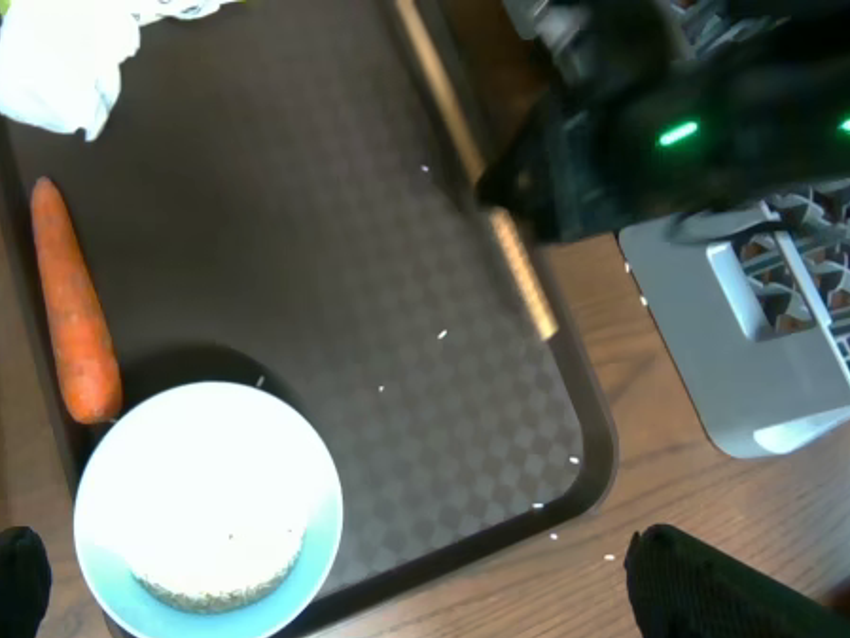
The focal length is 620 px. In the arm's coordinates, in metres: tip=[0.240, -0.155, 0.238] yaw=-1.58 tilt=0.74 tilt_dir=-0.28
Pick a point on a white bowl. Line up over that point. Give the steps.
White bowl: pixel (205, 417)
Going straight down, the gripper lands at: (231, 517)
Offset right in the picture: about -0.016 m
Offset up in the picture: about 0.047 m
Picture right, in the arm's axes = (cos(yaw), sin(yaw)) = (cos(-1.58), sin(-1.58)) = (-0.009, -1.000)
Picture up, in the arm's axes = (-sin(yaw), cos(yaw)) = (1.000, -0.009)
Move = offset right * picture right + offset up * picture up = -0.016 * (-0.009, -1.000) + 0.047 * (1.000, -0.009) = (0.047, 0.016) m
Goal = tip + move = (0.240, -0.155) + (0.047, 0.016) = (0.287, -0.139) m
Distance to move = sqrt(0.047^2 + 0.016^2) = 0.050 m
Lined up already (within 0.02 m)? 0.050 >= 0.02, so no
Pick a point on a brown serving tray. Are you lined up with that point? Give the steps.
Brown serving tray: pixel (305, 277)
Going straight down, the gripper lands at: (231, 517)
Offset right in the picture: about 0.037 m
Offset up in the picture: about 0.136 m
Picture right, in the arm's axes = (cos(yaw), sin(yaw)) = (cos(-1.58), sin(-1.58)) = (-0.009, -1.000)
Picture up, in the arm's axes = (-sin(yaw), cos(yaw)) = (1.000, -0.009)
Move = offset right * picture right + offset up * picture up = 0.037 * (-0.009, -1.000) + 0.136 * (1.000, -0.009) = (0.136, -0.038) m
Goal = tip + move = (0.240, -0.155) + (0.136, -0.038) = (0.376, -0.193) m
Distance to move = sqrt(0.136^2 + (-0.038)^2) = 0.141 m
Lined up (within 0.02 m)? 0.141 >= 0.02, so no
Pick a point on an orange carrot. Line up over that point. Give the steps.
Orange carrot: pixel (86, 362)
Going straight down, the gripper lands at: (231, 517)
Offset right in the picture: about -0.076 m
Offset up in the picture: about 0.072 m
Picture right, in the arm's axes = (cos(yaw), sin(yaw)) = (cos(-1.58), sin(-1.58)) = (-0.009, -1.000)
Picture up, in the arm's axes = (-sin(yaw), cos(yaw)) = (1.000, -0.009)
Move = offset right * picture right + offset up * picture up = -0.076 * (-0.009, -1.000) + 0.072 * (1.000, -0.009) = (0.073, 0.075) m
Goal = tip + move = (0.240, -0.155) + (0.073, 0.075) = (0.313, -0.080) m
Distance to move = sqrt(0.073^2 + 0.075^2) = 0.105 m
Lined up already (within 0.02 m)? 0.105 >= 0.02, so no
